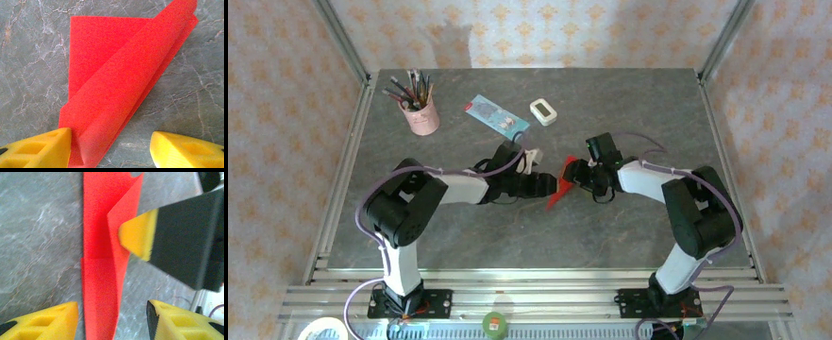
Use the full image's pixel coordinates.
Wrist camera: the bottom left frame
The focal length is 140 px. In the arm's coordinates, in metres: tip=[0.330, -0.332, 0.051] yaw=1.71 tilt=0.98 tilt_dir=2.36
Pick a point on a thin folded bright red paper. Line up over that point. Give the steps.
Thin folded bright red paper: pixel (99, 287)
Where the gripper would land: (83, 300)
Error right in the image ≈ 0.016 m
Error up in the image ≈ 0.009 m
Image right, in the arm's axes = (cos(yaw), sin(yaw)) = (cos(1.71), sin(1.71)) = (-0.139, 0.990)
Image up, in the arm's axes = (-sin(yaw), cos(yaw)) = (-0.990, -0.139)
Move = error right × image right + error up × image up = 0.016 × (-0.139, 0.990) + 0.009 × (-0.990, -0.139) = (-0.011, 0.015) m
Goal = tip + move = (0.330, -0.332) + (-0.011, 0.015) = (0.319, -0.317) m
Distance to move = √((-0.011)² + 0.015²) = 0.019 m
Lined up to begin with (within 0.02 m)? 0.019 < 0.02, so yes
